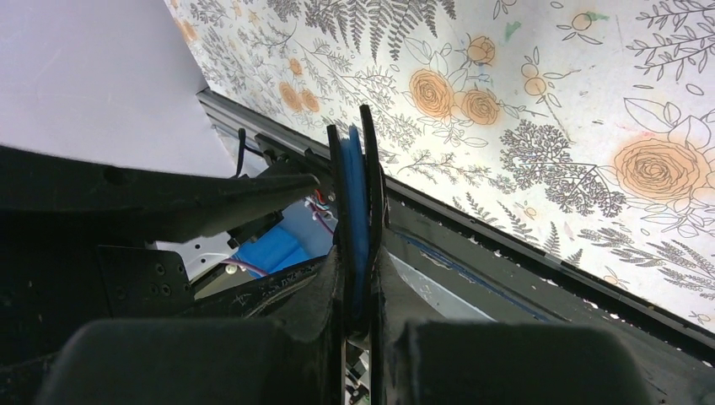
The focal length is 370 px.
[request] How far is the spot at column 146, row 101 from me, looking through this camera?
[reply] 64.4 cm
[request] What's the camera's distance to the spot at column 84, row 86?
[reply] 57.2 cm
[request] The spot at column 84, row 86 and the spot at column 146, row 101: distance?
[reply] 9.2 cm
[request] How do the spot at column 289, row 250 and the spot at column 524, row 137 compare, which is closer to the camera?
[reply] the spot at column 524, row 137
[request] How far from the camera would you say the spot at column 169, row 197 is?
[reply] 13.1 cm
